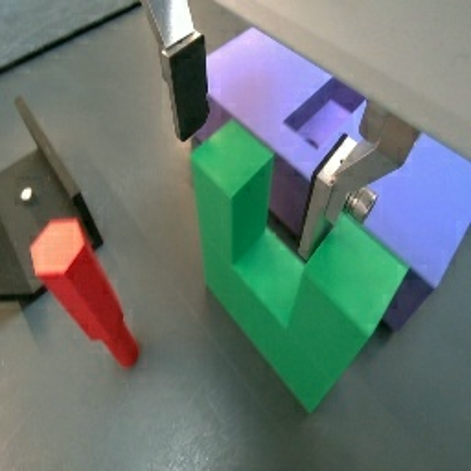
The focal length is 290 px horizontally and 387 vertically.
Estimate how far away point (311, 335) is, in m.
0.132
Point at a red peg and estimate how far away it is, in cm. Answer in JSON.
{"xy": [81, 287], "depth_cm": 12.5}
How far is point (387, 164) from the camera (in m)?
0.089
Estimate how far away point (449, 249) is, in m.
0.170
